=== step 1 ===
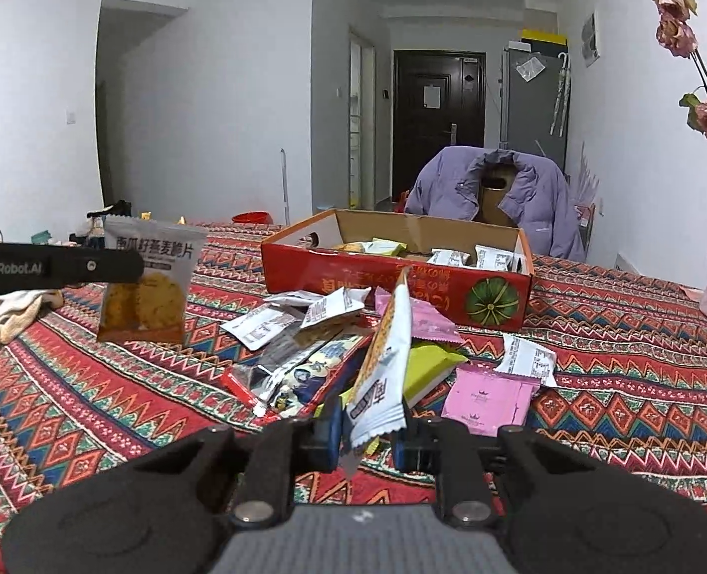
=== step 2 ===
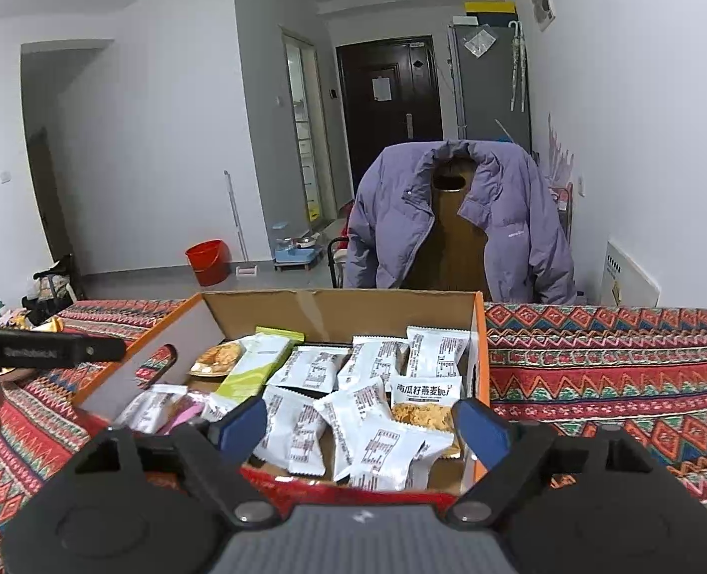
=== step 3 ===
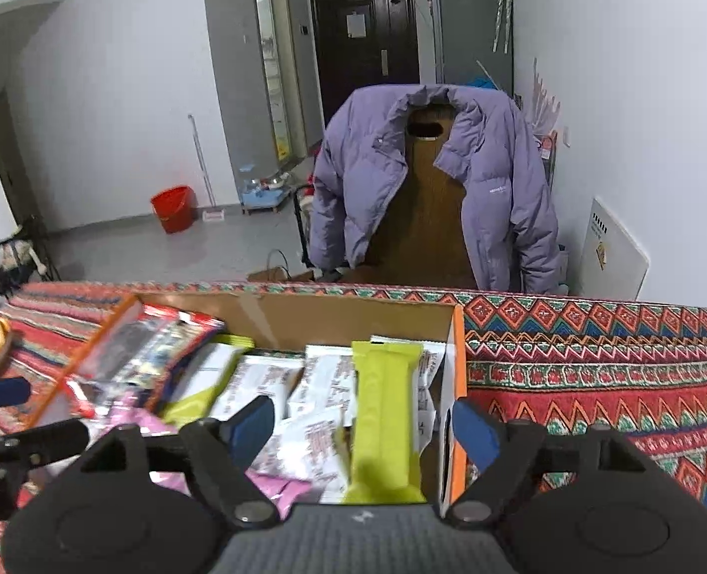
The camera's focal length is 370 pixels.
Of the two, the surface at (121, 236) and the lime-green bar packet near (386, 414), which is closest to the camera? The lime-green bar packet near (386, 414)
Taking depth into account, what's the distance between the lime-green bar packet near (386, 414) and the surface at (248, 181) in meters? 2.772 meters
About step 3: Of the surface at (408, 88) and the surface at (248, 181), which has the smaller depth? The surface at (408, 88)
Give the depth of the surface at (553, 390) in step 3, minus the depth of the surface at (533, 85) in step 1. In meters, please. -2.084 meters
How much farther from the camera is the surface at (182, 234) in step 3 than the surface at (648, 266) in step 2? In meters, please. 1.737 meters
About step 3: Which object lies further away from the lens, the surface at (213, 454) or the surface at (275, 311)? The surface at (275, 311)
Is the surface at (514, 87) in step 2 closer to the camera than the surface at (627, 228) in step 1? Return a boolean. False
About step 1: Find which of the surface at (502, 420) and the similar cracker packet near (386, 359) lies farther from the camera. The surface at (502, 420)
